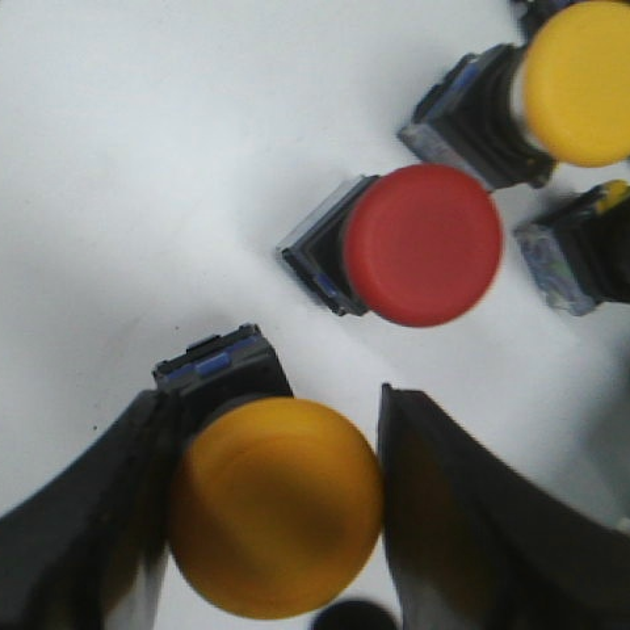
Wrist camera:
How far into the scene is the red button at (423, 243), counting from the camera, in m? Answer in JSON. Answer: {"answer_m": 0.145}
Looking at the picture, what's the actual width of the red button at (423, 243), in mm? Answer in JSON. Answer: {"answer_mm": 37}
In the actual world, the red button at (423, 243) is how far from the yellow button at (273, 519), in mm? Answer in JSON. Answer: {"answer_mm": 71}
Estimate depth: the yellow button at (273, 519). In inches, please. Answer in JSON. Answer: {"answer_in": 4.1}
